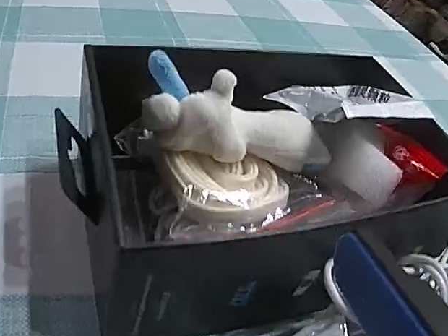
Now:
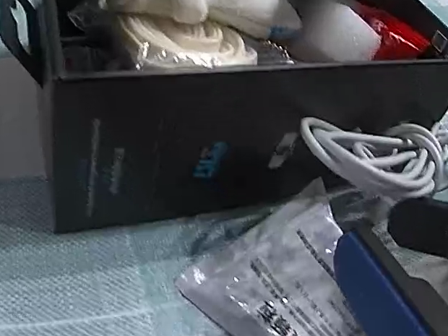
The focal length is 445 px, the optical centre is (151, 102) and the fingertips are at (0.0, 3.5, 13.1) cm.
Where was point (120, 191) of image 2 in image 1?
[163, 318]
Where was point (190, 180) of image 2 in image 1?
[225, 307]
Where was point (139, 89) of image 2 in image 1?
[188, 251]
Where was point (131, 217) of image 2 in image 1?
[169, 334]
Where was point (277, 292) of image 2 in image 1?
out of view
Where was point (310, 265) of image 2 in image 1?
out of view
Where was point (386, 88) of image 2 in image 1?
[401, 226]
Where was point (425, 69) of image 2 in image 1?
[439, 205]
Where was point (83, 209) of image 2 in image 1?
[129, 330]
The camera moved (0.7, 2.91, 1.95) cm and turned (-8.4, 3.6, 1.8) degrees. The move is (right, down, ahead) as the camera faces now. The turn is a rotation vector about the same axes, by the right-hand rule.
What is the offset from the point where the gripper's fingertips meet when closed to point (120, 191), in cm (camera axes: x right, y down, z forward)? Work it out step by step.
Same point in image 1: (163, 318)
Lens distortion: too large to triangulate
Depth ≈ 14.3 cm
Right of the camera = (x − centre x) × depth / focal length = (120 − 151) × 14.3 / 445 = -1.0 cm
Down from the camera = (y − centre y) × depth / focal length = (191 − 102) × 14.3 / 445 = 2.9 cm
Offset = (right, down, depth) − fingertips = (-1.0, 2.9, 14.3) − (0.0, 3.5, 13.1) = (-1.0, -0.6, 1.2) cm
Between the fingers? maybe
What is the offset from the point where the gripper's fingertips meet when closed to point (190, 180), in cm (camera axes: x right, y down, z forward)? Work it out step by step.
Same point in image 1: (225, 307)
Lens distortion: too large to triangulate
Depth ≈ 14.9 cm
Right of the camera = (x − centre x) × depth / focal length = (190 − 151) × 14.9 / 445 = 1.3 cm
Down from the camera = (y − centre y) × depth / focal length = (180 − 102) × 14.9 / 445 = 2.6 cm
Offset = (right, down, depth) − fingertips = (1.3, 2.6, 14.9) − (0.0, 3.5, 13.1) = (1.3, -0.9, 1.8) cm
Between the fingers? no
